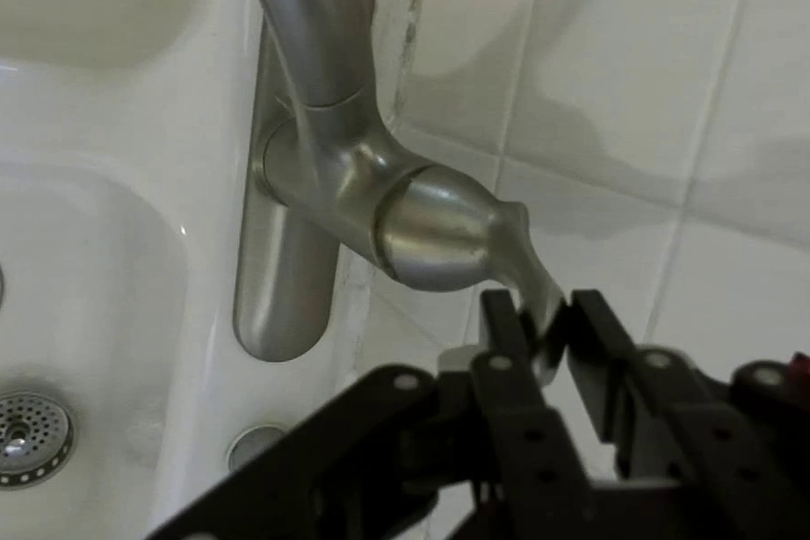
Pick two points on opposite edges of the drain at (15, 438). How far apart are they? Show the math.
Real size ≈ 7.5 cm
Opposite edges: (2, 398), (31, 485)
Size in pixels = √((31 - 2)² + (485 - 398)²) = 92 px
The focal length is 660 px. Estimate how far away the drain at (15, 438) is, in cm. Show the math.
Depth = focal length · real size / size in pixels = 660 · 7.5 / 92 = 53.8 cm
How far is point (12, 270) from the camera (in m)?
0.515
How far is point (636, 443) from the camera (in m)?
0.123
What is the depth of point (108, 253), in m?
0.529
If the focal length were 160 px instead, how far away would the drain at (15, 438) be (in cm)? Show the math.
Depth = focal length · real size / size in pixels = 160 · 7.5 / 92 = 13.0 cm
